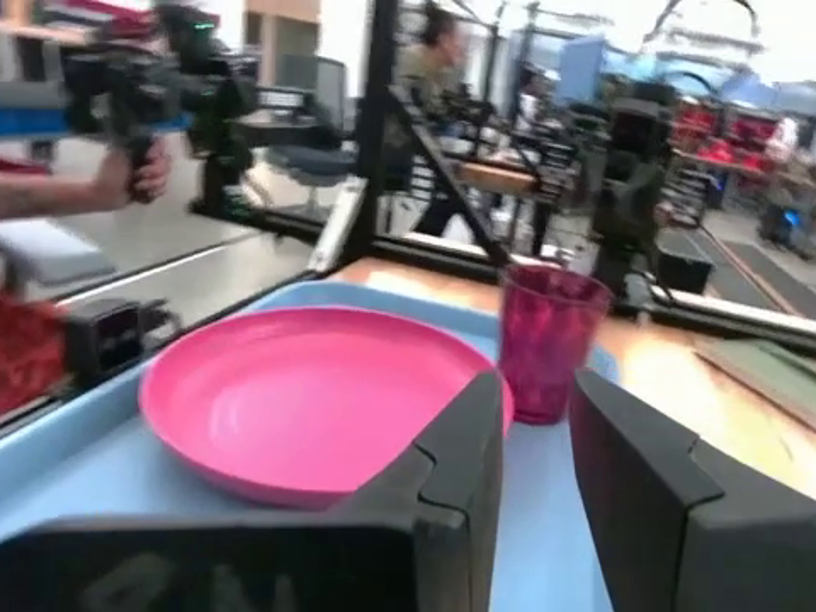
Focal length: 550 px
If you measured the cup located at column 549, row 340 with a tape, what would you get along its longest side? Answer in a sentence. The longest visible dimension of the cup located at column 549, row 340 is 13.2 cm.
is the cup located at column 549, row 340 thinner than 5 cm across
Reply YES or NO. NO.
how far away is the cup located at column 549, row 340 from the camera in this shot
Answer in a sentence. Relative to the camera, the cup located at column 549, row 340 sits at a depth of 42.9 cm.
